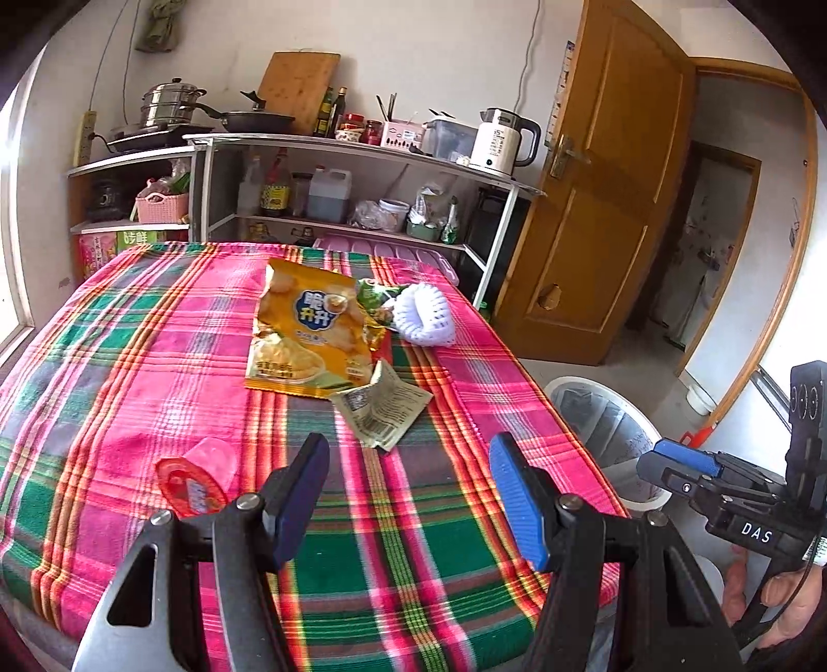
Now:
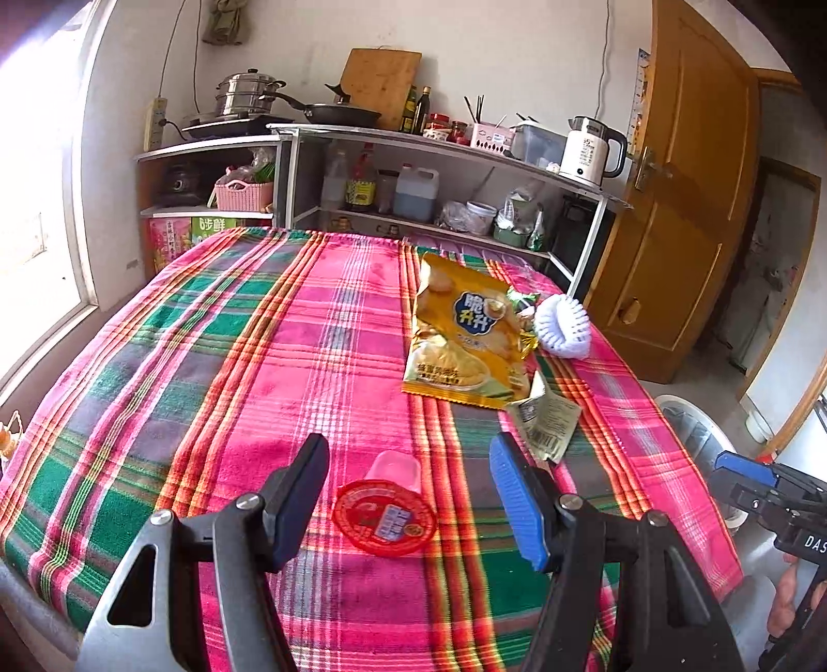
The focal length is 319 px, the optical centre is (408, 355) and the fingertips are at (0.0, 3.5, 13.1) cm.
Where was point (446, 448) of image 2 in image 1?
[273, 437]
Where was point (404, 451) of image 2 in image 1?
[232, 440]
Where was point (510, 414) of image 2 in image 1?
[336, 403]
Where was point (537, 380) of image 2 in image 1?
[377, 370]
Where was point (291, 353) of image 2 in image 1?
[162, 360]
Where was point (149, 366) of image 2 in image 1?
[58, 379]
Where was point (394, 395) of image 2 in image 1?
[238, 391]
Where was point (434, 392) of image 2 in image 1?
[272, 386]
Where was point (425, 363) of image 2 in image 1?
[262, 360]
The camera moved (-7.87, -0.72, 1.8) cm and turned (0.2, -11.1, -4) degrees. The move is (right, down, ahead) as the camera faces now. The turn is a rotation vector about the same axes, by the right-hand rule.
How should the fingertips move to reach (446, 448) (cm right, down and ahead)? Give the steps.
Same point in image 1: (273, 437)
Lens distortion: too large to triangulate
Estimated depth ≈ 18.9 cm
Right of the camera ≈ 2.3 cm
Down from the camera ≈ 5.7 cm
From the fingertips = (right, down, depth) - fingertips = (2.3, 5.7, 18.9) - (0.0, 3.5, 13.1) = (2.3, 2.2, 5.8) cm
Is that point where the fingertips would close? no
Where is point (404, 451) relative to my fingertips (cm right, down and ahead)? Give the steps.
Same point in image 1: (232, 440)
Lens distortion: too large to triangulate
Estimated depth ≈ 18.3 cm
Right of the camera ≈ -0.2 cm
Down from the camera ≈ 5.7 cm
From the fingertips = (right, down, depth) - fingertips = (-0.2, 5.7, 18.3) - (0.0, 3.5, 13.1) = (-0.2, 2.2, 5.2) cm
Is that point where the fingertips would close? no
